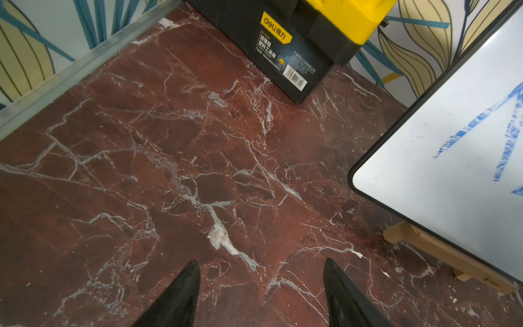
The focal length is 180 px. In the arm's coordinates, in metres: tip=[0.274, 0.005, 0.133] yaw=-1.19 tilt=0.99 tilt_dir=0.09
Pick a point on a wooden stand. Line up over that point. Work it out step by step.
Wooden stand: at (467, 268)
Spot straight below the gripper: (216, 262)
Offset right in the picture ≈ 0.336 m
Offset up in the picture ≈ -0.009 m
Picture right, in the arm's axes = (cos(yaw), sin(yaw)) = (cos(-1.19), sin(-1.19)) = (0.372, -0.928)
Picture up, in the arm's axes = (-sin(yaw), cos(yaw)) = (0.928, 0.372)
Move = offset right × picture right + offset up × picture up = 0.336 × (0.372, -0.928) + (-0.009) × (0.928, 0.372) = (0.117, -0.315) m
Goal = tip + move = (0.274, 0.005) + (0.117, -0.315) = (0.391, -0.310) m
Distance to move = √(0.117² + (-0.315)²) = 0.336 m
Lined up before moving (within 0.02 m)? 0.336 ≥ 0.02, so no
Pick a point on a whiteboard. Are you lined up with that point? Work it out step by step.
Whiteboard: at (442, 169)
Spot straight below the gripper: (216, 262)
Offset right in the picture ≈ 0.219 m
Offset up in the picture ≈ 0.087 m
Picture right, in the arm's axes = (cos(yaw), sin(yaw)) = (cos(-1.19), sin(-1.19)) = (0.372, -0.928)
Picture up, in the arm's axes = (-sin(yaw), cos(yaw)) = (0.928, 0.372)
Move = offset right × picture right + offset up × picture up = 0.219 × (0.372, -0.928) + 0.087 × (0.928, 0.372) = (0.162, -0.171) m
Goal = tip + move = (0.274, 0.005) + (0.162, -0.171) = (0.436, -0.166) m
Distance to move = √(0.162² + (-0.171)²) = 0.236 m
Lined up (within 0.02 m)? 0.236 ≥ 0.02, so no
